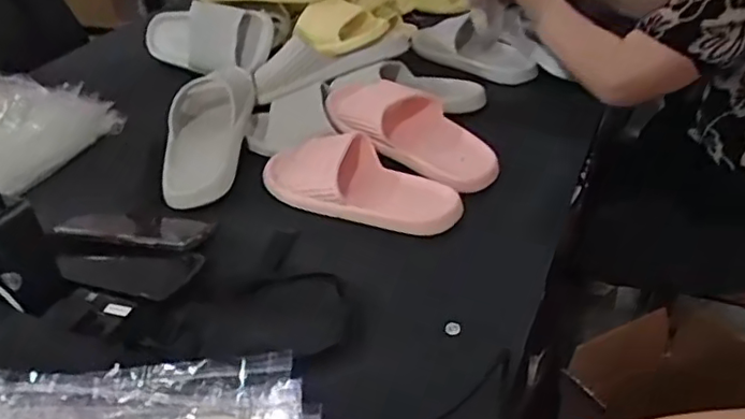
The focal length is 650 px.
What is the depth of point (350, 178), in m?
0.734
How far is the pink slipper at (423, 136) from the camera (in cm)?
82.8
